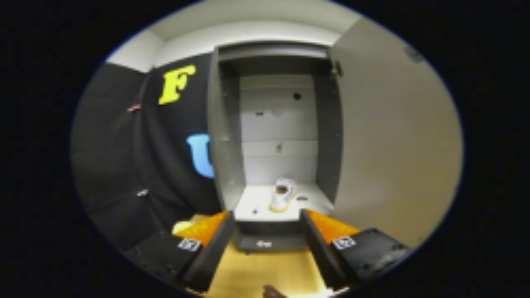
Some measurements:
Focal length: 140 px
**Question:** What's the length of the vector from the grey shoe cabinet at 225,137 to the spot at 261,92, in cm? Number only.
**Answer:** 31.0

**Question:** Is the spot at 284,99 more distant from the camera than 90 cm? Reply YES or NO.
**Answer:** NO

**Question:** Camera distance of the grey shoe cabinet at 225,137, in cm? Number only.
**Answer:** 39.5

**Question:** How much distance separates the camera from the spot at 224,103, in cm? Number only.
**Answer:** 37.7

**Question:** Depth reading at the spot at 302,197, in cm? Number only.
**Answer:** 48.4

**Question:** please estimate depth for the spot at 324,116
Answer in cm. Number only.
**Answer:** 45.6

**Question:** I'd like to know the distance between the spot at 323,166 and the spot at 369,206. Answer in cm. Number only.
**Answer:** 32.5

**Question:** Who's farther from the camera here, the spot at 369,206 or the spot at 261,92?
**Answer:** spot at 261,92

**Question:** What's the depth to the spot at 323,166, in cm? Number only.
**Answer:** 52.3

